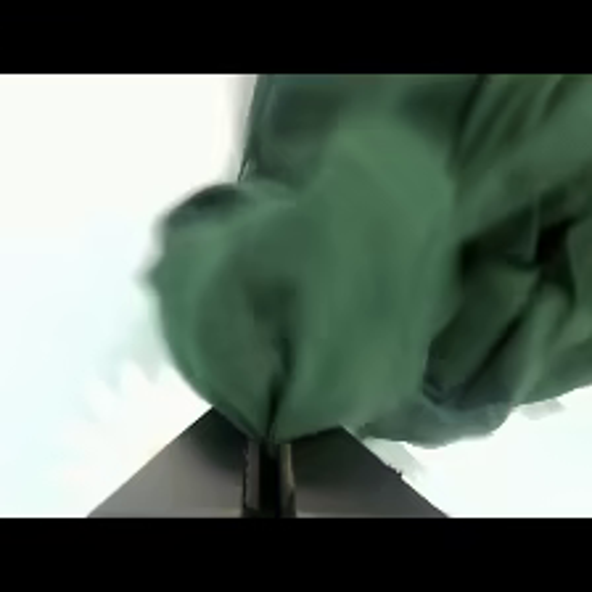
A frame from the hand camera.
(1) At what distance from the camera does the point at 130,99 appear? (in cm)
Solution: about 29.1 centimeters
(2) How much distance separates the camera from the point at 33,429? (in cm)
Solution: about 30.8 centimeters
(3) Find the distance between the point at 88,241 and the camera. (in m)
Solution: about 0.300 meters
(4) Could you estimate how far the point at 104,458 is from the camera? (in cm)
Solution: about 32.2 centimeters
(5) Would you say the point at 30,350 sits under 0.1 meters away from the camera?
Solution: no
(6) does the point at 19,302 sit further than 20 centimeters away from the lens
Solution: yes
